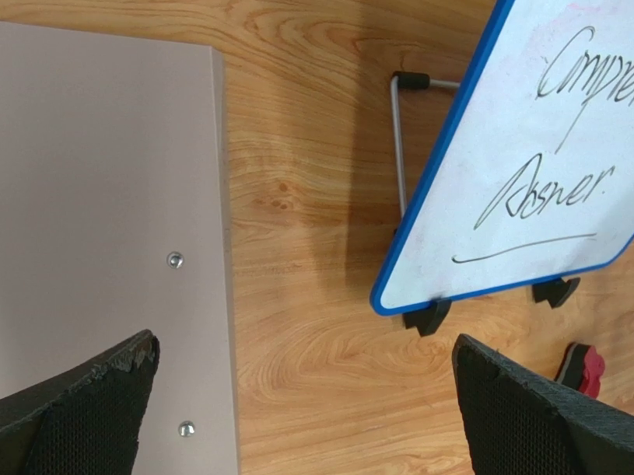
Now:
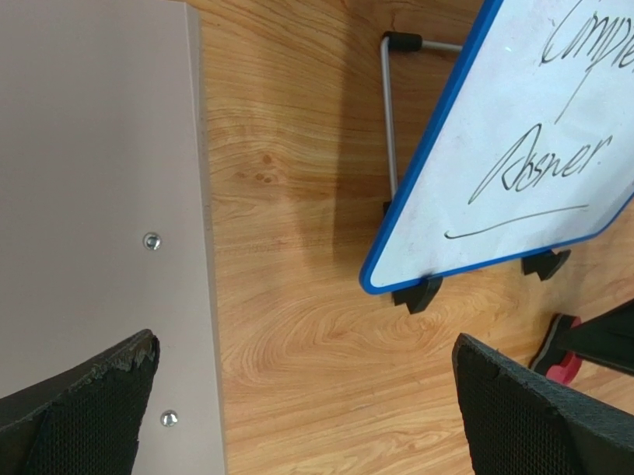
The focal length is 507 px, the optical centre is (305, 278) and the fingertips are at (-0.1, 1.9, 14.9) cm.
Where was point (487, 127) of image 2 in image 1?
[488, 156]
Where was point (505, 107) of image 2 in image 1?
[504, 137]
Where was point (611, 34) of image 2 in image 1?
[604, 71]
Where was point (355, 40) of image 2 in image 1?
[367, 79]
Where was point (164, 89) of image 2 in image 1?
[190, 122]
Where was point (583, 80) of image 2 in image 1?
[580, 113]
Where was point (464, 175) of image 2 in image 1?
[469, 201]
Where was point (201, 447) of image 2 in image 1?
[217, 459]
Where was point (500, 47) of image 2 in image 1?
[496, 82]
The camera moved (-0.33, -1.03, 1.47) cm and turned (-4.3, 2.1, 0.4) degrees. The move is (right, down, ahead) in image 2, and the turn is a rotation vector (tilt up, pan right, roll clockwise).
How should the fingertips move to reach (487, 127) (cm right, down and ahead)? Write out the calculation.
Same point in image 1: (488, 156)
Lens distortion: small
Corrected for the turn = (488, 156) rotated by (4.3, -2.1, -0.4) degrees = (470, 116)
Shift in x = 470 - 487 = -17 px
Pixels from centre = 470 - 305 = 165 px
Depth = (focal length · move right - pixels from centre · move ahead) / shift = (507 · (-0.33) - 165 · 1.47) / (-17) = (-167.31 - 242.55) / (-17) = -409.86 / (-17) = 24.1 cm
Right of the camera = (x - centre x) · depth / focal length = (487 - 305) · 24.1 / 507 = 8.7 cm
Down from the camera = (y - centre y) · depth / focal length = (127 - 278) · 24.1 / 507 = -7.2 cm
Offset = (right, down, depth) - fingertips = (8.7, -7.2, 24.1) - (-0.1, 1.9, 14.9) = (8.8, -9.1, 9.2) cm
Between the fingers? no
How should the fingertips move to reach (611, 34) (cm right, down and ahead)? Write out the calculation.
Same point in image 1: (604, 71)
Lens distortion: small
Corrected for the turn = (604, 71) rotated by (4.3, -2.1, -0.4) degrees = (588, 28)
Shift in x = 588 - 611 = -23 px
Pixels from centre = 588 - 305 = 283 px
Depth = (focal length · move right - pixels from centre · move ahead) / shift = (507 · (-0.33) - 283 · 1.47) / (-23) = (-167.31 - 416.01) / (-23) = -583.32 / (-23) = 25.4 cm
Right of the camera ≈ 15.6 cm
Down from the camera ≈ -12.4 cm
Offset = (right, down, depth) - fingertips = (15.6, -12.4, 25.4) - (-0.1, 1.9, 14.9) = (15.7, -14.3, 10.5) cm
Between the fingers? no
